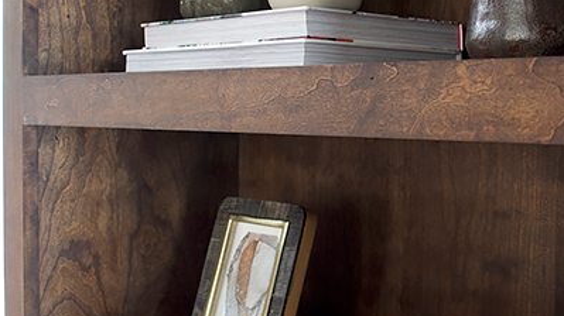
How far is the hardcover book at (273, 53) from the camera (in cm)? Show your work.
Endpoints: (126, 63), (458, 51)
Actual size ≈ 34.4 cm
Apparent size = √((458 - 126)² + (63 - 51)²) = 332 px
Focal length ≈ 910 px
Depth = focal length · actual size / apparent size = 910 · 34.4 / 332 = 94.3 cm
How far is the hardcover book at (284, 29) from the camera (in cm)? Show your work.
Endpoints: (143, 25), (463, 31)
Actual size ≈ 33.2 cm
Apparent size = √((463 - 143)² + (31 - 25)²) = 320 px
Depth = focal length · actual size / apparent size = 910 · 33.2 / 320 = 94.4 cm
